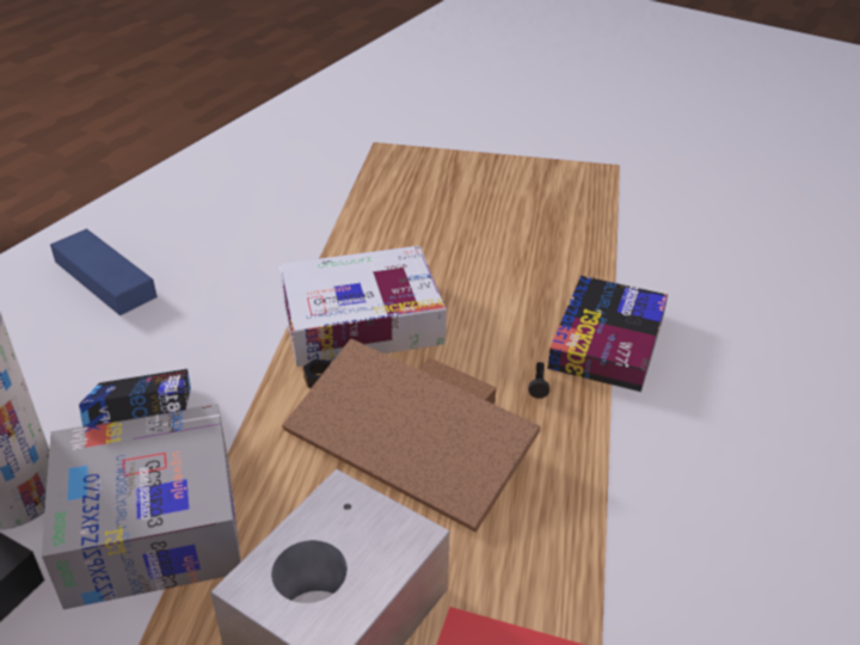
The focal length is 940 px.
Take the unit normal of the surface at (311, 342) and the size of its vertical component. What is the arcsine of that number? 0°
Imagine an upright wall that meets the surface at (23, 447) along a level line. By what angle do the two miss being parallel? 0°
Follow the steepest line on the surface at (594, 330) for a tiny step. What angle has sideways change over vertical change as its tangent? 90°
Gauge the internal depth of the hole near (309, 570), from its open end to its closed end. 0.043 m
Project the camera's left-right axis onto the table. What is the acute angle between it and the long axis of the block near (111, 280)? 45°
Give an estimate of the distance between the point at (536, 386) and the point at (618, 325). 0.080 m
